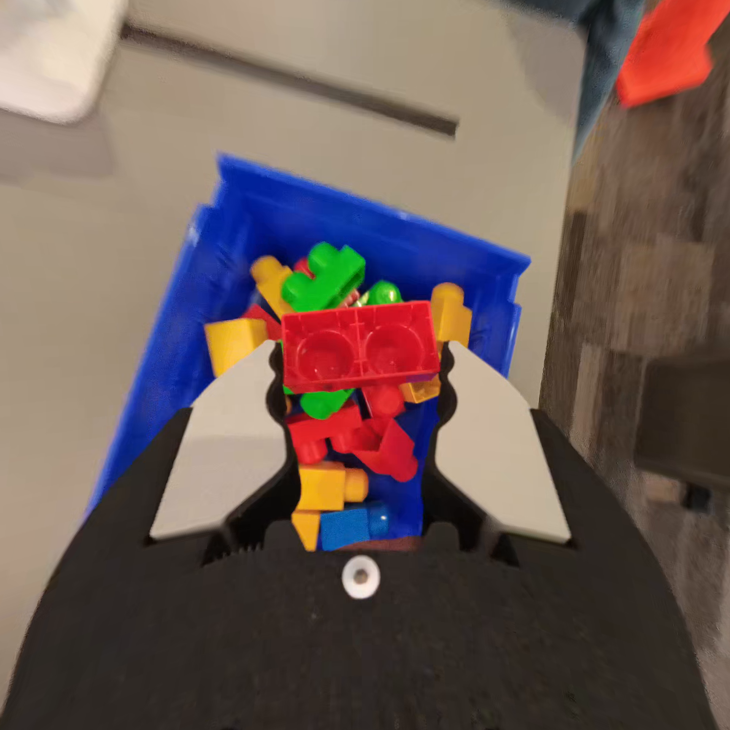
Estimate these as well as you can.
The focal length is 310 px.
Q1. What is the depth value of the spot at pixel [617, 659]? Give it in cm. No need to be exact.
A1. approx. 4 centimetres

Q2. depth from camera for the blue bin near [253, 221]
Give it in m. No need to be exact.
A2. approx. 0.24 metres

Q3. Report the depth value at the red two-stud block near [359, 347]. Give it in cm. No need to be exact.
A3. approx. 13 centimetres

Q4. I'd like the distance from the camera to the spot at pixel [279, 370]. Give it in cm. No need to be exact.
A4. approx. 12 centimetres

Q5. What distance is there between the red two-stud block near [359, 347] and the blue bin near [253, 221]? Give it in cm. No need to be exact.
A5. approx. 17 centimetres

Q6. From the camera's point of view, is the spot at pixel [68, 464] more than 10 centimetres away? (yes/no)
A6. yes

